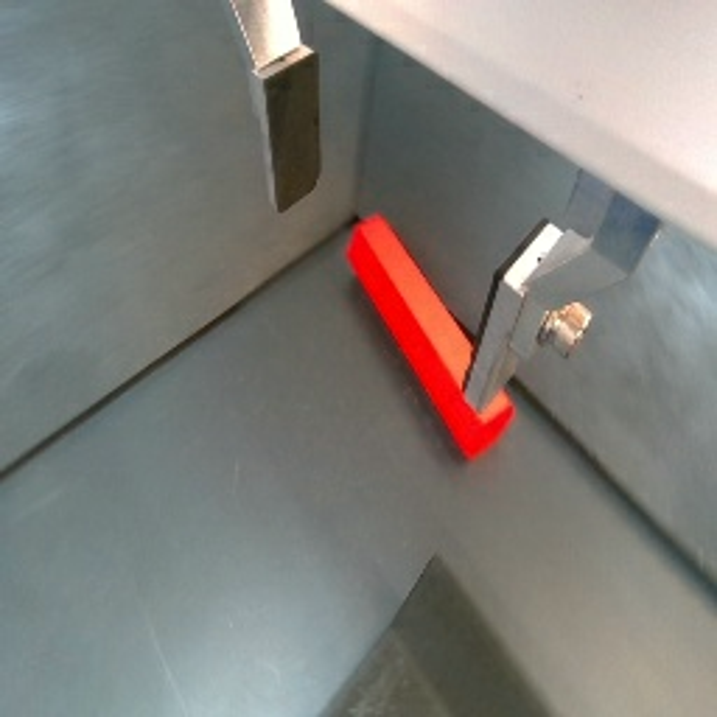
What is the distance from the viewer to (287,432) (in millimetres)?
294

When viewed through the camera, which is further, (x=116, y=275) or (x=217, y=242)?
(x=217, y=242)

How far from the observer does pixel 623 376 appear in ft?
0.875

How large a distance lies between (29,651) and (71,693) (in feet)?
0.104

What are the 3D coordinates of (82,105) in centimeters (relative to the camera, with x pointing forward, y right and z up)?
(27.9, -17.2, 12.4)

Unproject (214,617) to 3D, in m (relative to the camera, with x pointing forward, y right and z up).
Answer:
(0.241, -0.075, -0.106)

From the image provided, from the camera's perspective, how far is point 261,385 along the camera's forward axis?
31.1 cm

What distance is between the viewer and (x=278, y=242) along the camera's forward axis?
348 mm

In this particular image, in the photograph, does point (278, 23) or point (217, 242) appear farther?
point (217, 242)

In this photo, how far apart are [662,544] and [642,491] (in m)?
0.026

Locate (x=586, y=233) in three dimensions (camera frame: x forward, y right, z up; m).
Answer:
(0.090, 0.049, 0.020)

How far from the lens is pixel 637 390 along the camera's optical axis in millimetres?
263

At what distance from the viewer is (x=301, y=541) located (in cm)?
26.0

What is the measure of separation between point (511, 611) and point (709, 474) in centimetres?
12.6

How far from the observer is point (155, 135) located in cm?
30.0

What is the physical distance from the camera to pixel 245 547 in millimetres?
259

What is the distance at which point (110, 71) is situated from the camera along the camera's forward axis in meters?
0.285

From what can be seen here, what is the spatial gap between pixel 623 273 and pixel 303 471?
0.222m

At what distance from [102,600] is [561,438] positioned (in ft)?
0.955

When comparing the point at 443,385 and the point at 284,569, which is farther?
the point at 443,385

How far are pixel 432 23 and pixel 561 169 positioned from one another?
0.256 metres

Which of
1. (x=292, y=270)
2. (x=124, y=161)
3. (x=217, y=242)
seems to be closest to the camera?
(x=124, y=161)

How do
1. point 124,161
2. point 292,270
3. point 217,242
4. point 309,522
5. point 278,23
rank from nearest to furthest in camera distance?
1. point 278,23
2. point 309,522
3. point 124,161
4. point 217,242
5. point 292,270
